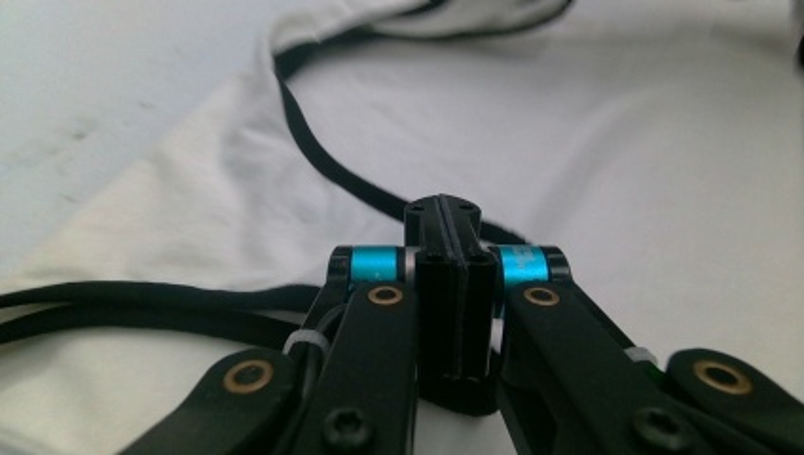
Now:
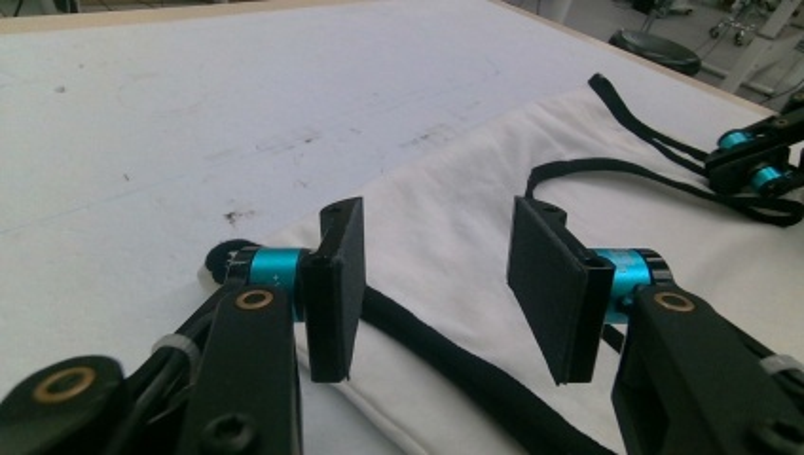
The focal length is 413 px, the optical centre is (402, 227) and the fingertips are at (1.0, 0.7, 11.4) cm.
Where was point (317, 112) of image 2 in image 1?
[94, 93]
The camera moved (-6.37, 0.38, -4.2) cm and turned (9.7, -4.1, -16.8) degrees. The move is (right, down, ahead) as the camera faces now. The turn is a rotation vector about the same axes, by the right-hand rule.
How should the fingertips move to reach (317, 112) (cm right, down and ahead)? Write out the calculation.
Match in image 1: (94, 93)
Lens distortion: small
With the camera's turn undone = (94, 93) rotated by (-9.7, 4.1, 16.8) degrees = (188, 100)
Shift in x = 188 - 317 = -129 px
Pixels from centre = 188 - 402 = -214 px
Depth = (focal length * move right - pixels from centre * move ahead) / shift = (413 * (-6.37) - (-214) * (-4.2)) / (-129) = (-2630.81 - 898.8) / (-129) = -3529.61 / (-129) = 27.4 cm
Right of the camera = (x - centre x) * depth / focal length = (317 - 402) * 27.4 / 413 = -5.6 cm
Down from the camera = (y - centre y) * depth / focal length = (112 - 227) * 27.4 / 413 = -7.6 cm
Offset = (right, down, depth) - fingertips = (-5.6, -7.6, 27.4) - (1.0, 0.7, 11.4) = (-6.6, -8.3, 16.0) cm
Between the fingers? no
